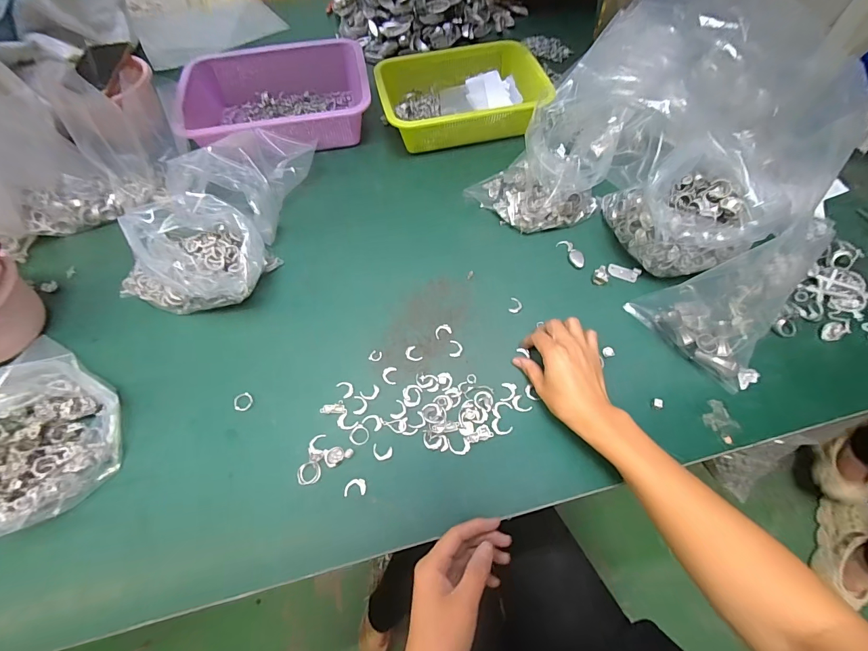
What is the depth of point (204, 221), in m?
0.469
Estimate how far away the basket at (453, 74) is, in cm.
67.0
